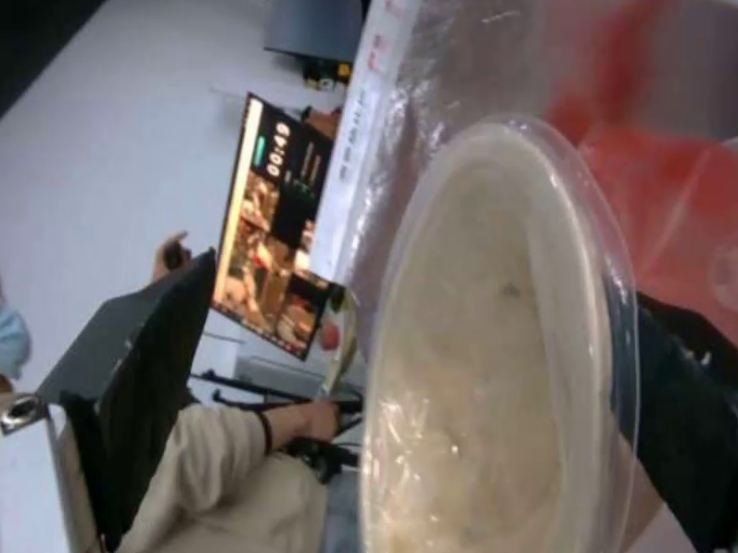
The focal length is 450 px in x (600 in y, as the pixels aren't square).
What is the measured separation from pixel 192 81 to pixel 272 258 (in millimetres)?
3819

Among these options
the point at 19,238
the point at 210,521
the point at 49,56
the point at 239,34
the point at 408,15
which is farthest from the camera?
the point at 239,34

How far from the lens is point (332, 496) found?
3.295ft

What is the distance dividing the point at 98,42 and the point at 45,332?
2.771 m

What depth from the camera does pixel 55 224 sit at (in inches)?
126.28

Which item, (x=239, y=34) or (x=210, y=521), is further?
(x=239, y=34)

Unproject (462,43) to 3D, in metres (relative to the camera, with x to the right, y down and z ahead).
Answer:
(0.065, -0.123, 0.317)

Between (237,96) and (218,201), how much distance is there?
1.279m

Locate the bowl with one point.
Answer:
(502,360)

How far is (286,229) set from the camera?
1.374 meters

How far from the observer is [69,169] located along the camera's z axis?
351.7 cm

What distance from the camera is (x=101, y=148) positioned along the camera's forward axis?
374.3 centimetres

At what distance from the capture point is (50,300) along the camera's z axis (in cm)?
289.7

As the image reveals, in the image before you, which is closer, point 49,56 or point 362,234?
point 362,234

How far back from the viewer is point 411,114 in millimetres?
340

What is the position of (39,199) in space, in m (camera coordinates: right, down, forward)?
(-2.485, -0.436, 3.277)

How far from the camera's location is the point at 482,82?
1.073ft

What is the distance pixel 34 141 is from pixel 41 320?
1.429m
